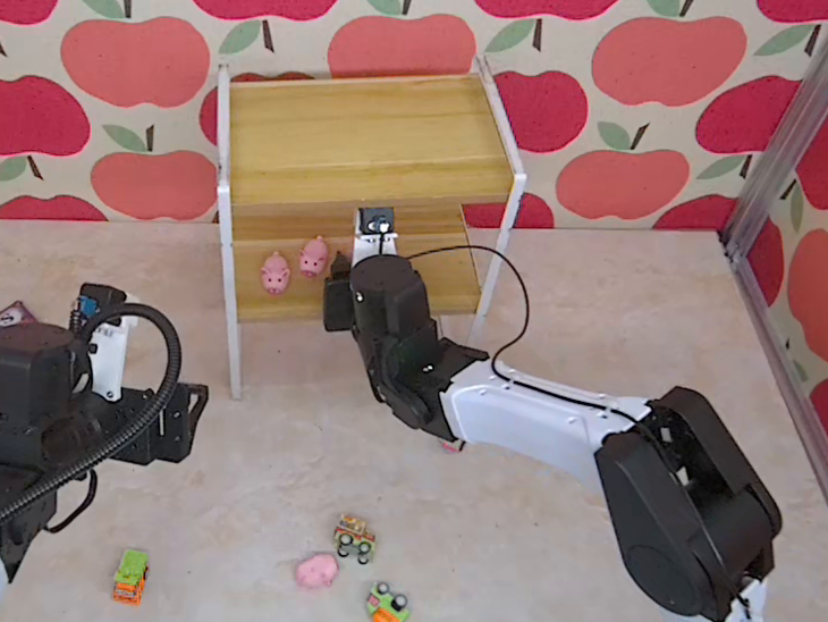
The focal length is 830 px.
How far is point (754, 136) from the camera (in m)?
1.143
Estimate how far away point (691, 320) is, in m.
1.134
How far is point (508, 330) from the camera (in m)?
1.127
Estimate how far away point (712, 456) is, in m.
0.558
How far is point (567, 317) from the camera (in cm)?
113.7
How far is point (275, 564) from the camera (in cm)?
91.6
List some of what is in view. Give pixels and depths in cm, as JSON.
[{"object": "orange green toy car", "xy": [129, 581], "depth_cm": 87.8}, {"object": "yellow green toy car", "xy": [353, 537], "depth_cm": 90.3}, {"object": "orange toy car with eyes", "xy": [388, 610], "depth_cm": 86.0}]
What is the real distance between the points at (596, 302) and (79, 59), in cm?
76.4
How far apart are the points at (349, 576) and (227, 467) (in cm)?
19.6
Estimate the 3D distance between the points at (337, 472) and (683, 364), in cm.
48.9
